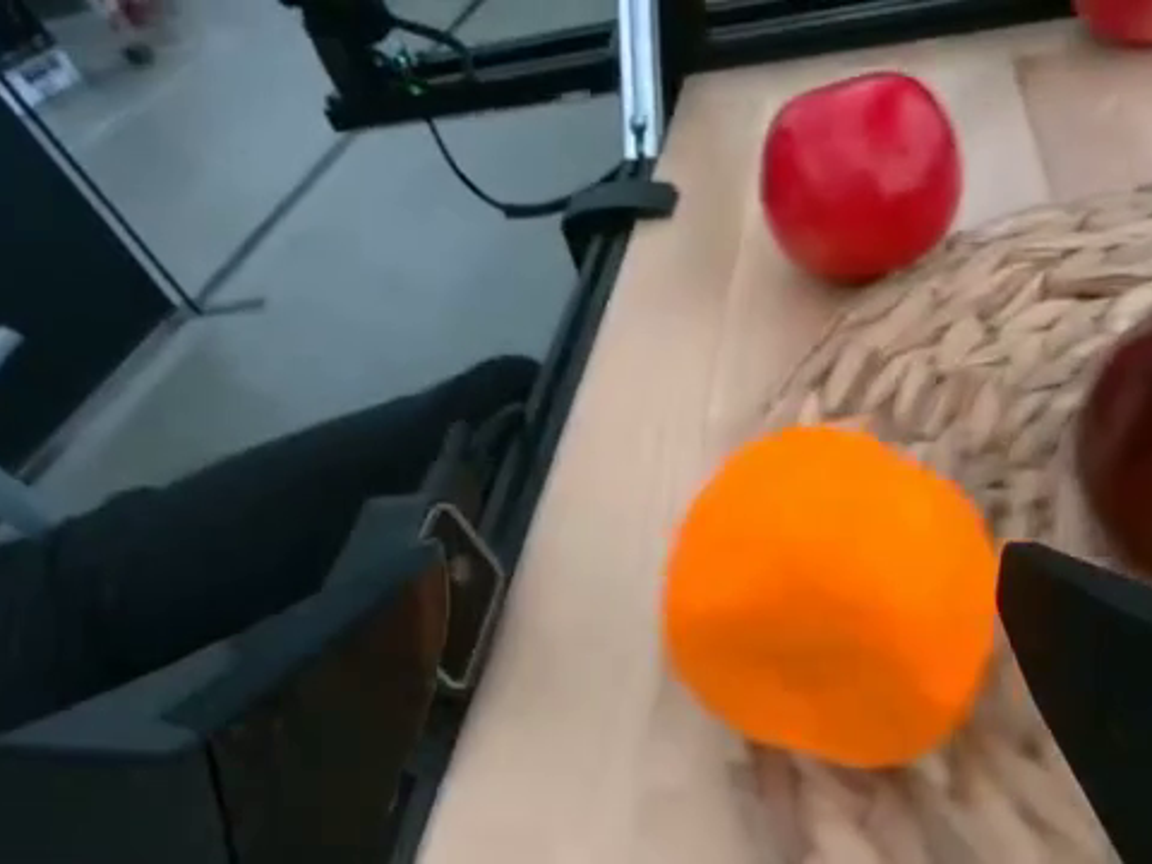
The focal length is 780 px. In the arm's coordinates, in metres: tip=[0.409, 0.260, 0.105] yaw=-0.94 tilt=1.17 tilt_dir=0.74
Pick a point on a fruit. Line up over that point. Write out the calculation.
Fruit: at (836, 562)
Where the gripper would land: (814, 823)
Offset right in the picture ~ 0.014 m
Offset up in the picture ~ 0.022 m
Picture right, in the arm's axes = (cos(yaw), sin(yaw)) = (cos(-0.94), sin(-0.94)) = (0.590, -0.808)
Picture up, in the arm's axes = (-sin(yaw), cos(yaw)) = (0.808, 0.590)
Move = offset right * picture right + offset up * picture up = 0.014 * (0.590, -0.808) + 0.022 * (0.808, 0.590) = (0.026, 0.002) m
Target = tip + move = (0.409, 0.260) + (0.026, 0.002) = (0.435, 0.262) m
Length of the move = sqrt(0.026**2 + 0.002**2) = 0.026 m
Lined up before moving (within 0.02 m)? 0.026 >= 0.02, so no
